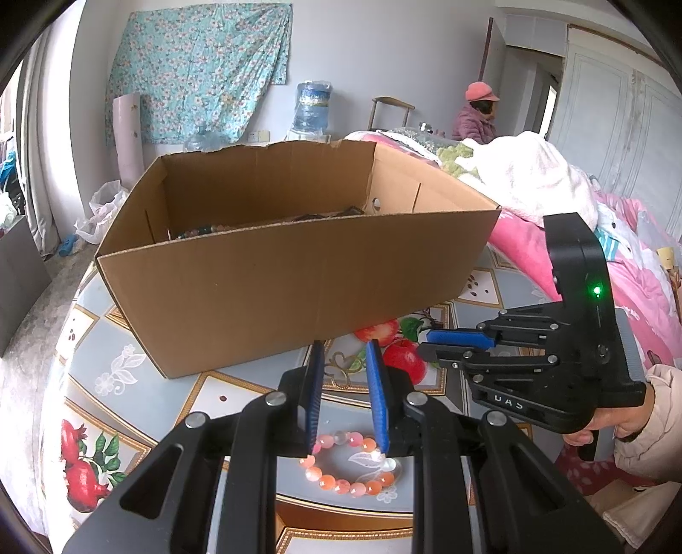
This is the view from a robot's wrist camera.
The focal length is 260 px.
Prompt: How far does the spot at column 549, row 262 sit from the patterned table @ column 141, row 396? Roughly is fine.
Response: 21 inches

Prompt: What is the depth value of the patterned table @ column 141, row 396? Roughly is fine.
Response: 6 inches

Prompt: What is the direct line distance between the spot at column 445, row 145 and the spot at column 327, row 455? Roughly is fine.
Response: 34 inches

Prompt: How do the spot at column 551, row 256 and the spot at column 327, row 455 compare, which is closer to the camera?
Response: The spot at column 551, row 256

